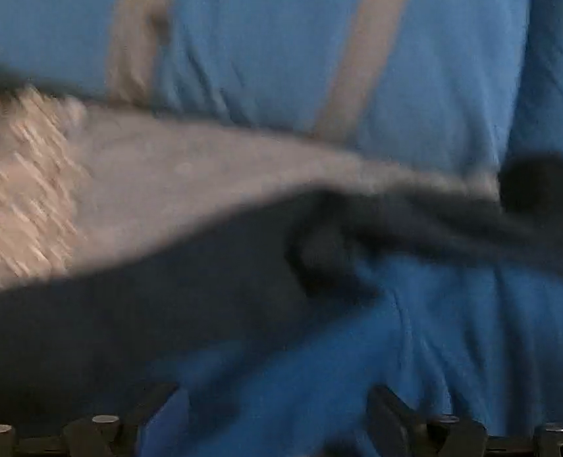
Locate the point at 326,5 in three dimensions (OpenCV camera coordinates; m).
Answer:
(0.039, -0.197, 0.393)

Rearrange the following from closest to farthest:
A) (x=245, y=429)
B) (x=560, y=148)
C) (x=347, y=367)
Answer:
(x=245, y=429) → (x=347, y=367) → (x=560, y=148)

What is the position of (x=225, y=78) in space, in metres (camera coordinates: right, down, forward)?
(-0.049, -0.133, 0.413)

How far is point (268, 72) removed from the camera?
16.36 inches

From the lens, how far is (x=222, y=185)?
393 millimetres

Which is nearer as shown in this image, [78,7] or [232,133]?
[78,7]

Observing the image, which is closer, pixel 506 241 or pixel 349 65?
pixel 506 241

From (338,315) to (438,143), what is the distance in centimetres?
26.5

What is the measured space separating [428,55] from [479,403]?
0.320m

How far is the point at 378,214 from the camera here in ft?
1.144

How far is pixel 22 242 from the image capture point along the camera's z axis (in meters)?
0.288

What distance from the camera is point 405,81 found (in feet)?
1.431

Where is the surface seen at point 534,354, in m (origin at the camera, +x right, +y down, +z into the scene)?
(0.178, 0.084, 0.299)

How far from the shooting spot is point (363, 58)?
1.380 ft

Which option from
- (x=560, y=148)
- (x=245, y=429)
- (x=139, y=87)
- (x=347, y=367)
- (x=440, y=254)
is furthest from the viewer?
(x=560, y=148)

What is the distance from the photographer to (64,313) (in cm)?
25.9

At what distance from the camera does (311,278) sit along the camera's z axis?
12.70 inches

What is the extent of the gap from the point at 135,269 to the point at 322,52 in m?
0.250

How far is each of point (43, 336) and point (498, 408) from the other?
0.274m

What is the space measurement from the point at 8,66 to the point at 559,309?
1.644 feet

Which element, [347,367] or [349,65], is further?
[349,65]

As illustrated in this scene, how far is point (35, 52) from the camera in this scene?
0.355m

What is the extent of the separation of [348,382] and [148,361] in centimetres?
11.3
